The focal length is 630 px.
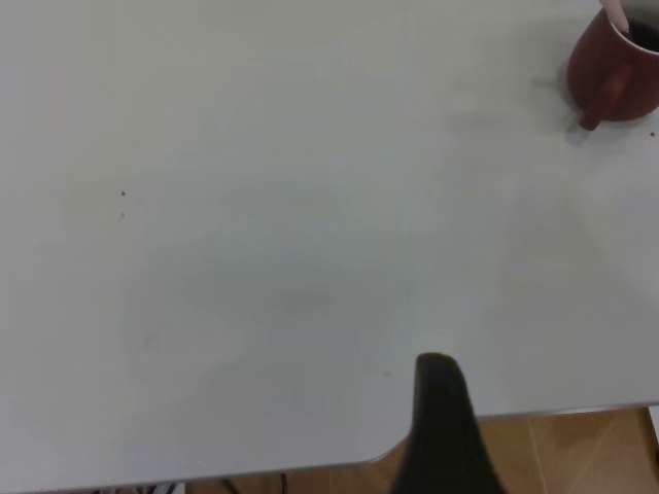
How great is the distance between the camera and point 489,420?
0.47m

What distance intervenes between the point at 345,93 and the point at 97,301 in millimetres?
287

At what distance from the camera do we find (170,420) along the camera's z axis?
0.46 metres

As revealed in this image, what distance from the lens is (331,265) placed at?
1.699 feet

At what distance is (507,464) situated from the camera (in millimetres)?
1346

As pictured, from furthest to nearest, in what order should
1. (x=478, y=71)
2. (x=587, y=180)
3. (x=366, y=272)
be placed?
(x=478, y=71) > (x=587, y=180) > (x=366, y=272)

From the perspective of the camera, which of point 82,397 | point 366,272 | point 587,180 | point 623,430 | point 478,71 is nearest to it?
point 82,397

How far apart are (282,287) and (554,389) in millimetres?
223

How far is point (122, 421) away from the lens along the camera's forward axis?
1.513 feet

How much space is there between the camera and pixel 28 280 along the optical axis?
504mm

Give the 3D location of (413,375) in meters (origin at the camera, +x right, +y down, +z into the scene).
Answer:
(0.059, 0.093, 0.483)

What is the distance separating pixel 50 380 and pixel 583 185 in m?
0.46

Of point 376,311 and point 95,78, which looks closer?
point 376,311

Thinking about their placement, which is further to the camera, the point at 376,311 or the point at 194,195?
the point at 194,195

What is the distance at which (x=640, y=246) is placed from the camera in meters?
0.53

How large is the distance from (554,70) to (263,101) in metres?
0.28

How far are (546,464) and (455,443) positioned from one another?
54.68 inches

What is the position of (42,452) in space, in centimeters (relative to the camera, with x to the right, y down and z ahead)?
(-20.8, 14.0, 45.1)

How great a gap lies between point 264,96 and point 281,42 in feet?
0.22

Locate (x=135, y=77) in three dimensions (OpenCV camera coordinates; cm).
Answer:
(-18.7, -16.5, 59.2)

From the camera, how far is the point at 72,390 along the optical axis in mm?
469

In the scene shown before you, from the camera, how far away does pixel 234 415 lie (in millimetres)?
465
